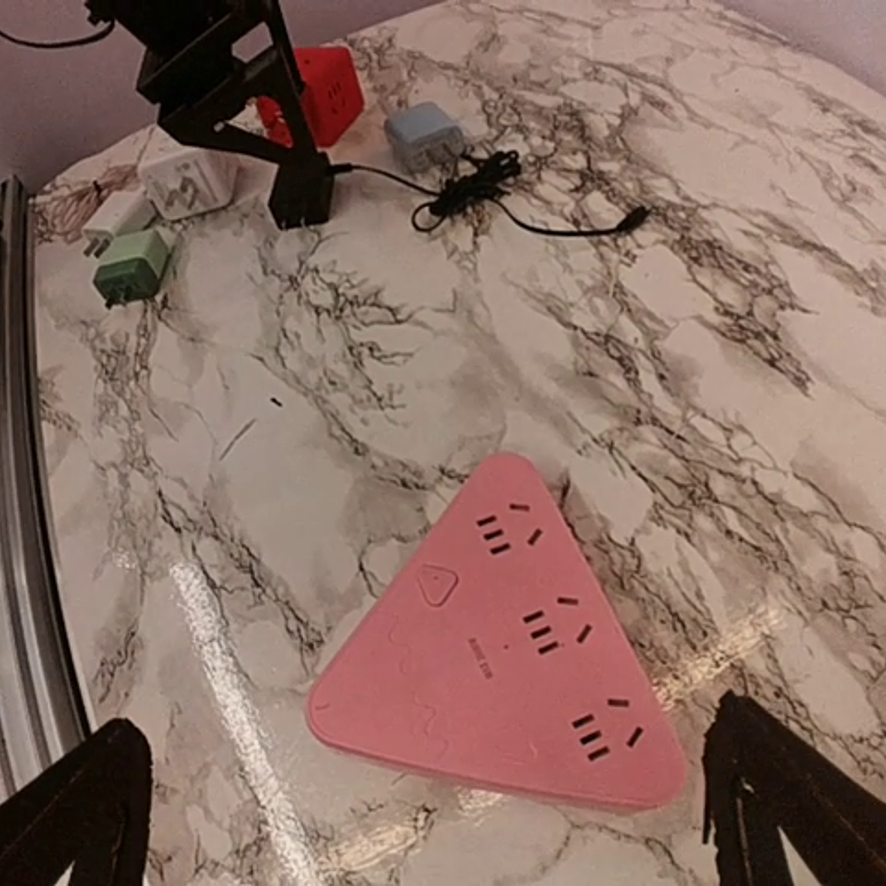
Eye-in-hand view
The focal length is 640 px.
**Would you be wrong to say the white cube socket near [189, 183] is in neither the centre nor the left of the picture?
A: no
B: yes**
B

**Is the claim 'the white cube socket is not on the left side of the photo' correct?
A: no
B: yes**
A

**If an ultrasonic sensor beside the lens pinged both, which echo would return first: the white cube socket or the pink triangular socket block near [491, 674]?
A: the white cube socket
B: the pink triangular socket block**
B

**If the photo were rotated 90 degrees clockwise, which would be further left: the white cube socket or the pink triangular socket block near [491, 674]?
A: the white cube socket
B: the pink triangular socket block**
B

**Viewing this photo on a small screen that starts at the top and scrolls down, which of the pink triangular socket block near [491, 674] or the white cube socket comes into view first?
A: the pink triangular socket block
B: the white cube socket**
B

